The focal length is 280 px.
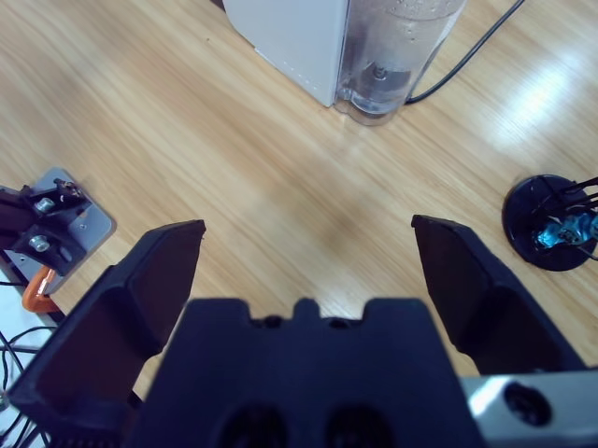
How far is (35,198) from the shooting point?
28.1cm

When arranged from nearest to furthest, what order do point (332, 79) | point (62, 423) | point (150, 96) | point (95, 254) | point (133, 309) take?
point (62, 423) < point (133, 309) < point (332, 79) < point (95, 254) < point (150, 96)

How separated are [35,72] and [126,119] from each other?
0.520ft

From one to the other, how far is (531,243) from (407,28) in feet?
0.832

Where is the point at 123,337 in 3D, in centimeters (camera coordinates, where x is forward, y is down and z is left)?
(7.9, 2.9, 5.2)

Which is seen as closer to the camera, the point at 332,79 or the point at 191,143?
the point at 332,79

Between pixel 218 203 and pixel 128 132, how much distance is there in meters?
0.145

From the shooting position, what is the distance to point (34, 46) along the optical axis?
35.7cm

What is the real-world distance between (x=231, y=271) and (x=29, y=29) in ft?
1.488

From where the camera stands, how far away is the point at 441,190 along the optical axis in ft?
1.056

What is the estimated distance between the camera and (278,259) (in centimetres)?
31.0

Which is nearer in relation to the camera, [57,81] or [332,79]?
[332,79]

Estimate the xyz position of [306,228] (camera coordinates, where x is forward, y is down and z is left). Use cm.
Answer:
(31.6, -0.9, -0.1)

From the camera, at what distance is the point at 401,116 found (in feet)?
1.102

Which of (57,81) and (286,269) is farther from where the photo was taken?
(57,81)

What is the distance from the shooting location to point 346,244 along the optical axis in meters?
0.313

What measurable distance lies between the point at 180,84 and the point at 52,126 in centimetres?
16.8

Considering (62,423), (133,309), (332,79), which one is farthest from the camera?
(332,79)

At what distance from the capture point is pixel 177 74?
0.347m

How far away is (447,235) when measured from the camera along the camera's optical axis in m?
0.100

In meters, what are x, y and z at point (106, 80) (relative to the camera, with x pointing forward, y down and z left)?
(0.346, -0.198, 0.254)

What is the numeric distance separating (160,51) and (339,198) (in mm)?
299

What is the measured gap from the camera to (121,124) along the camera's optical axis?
33.6cm
